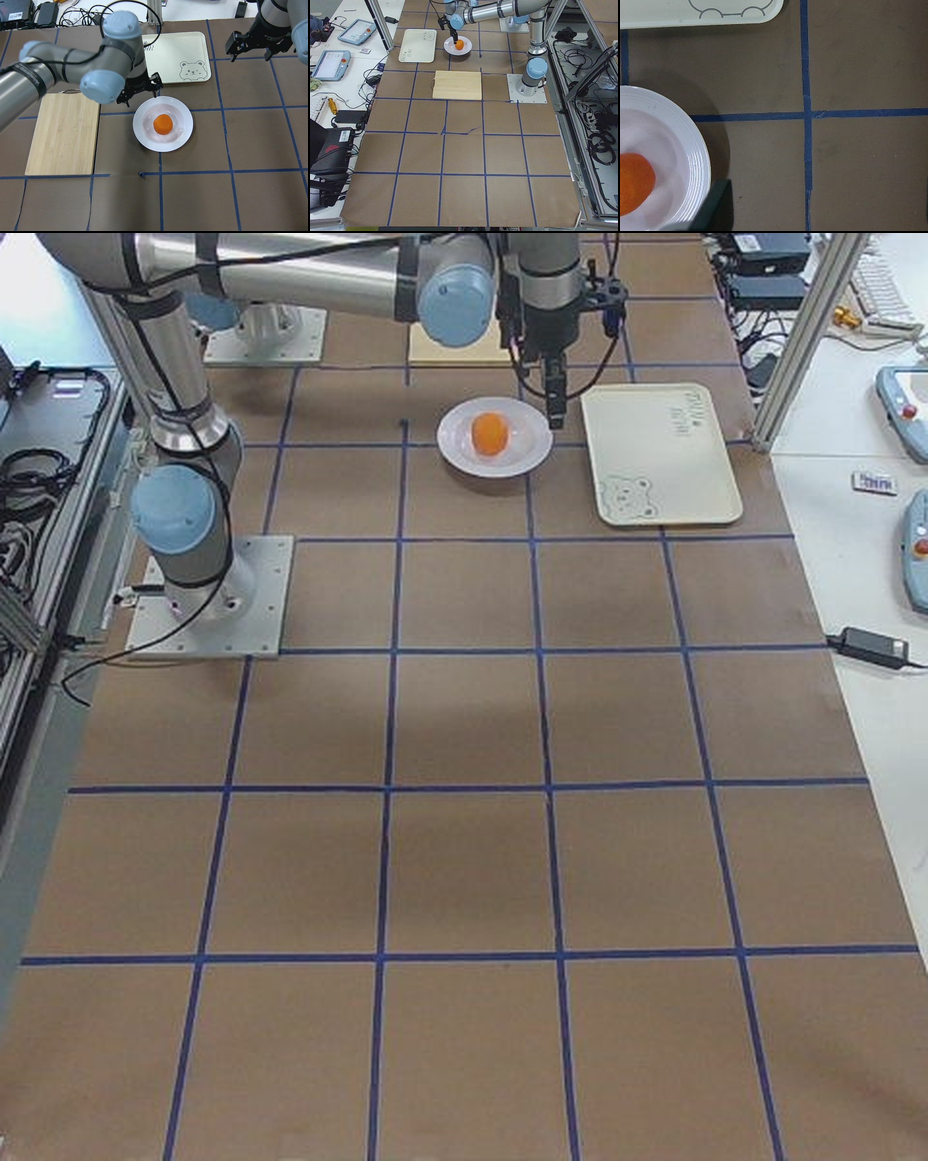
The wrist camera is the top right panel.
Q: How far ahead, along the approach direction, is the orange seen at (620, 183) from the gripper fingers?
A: roughly 20.0 centimeters
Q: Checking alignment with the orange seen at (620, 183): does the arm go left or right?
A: left
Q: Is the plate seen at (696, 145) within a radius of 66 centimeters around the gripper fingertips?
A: yes
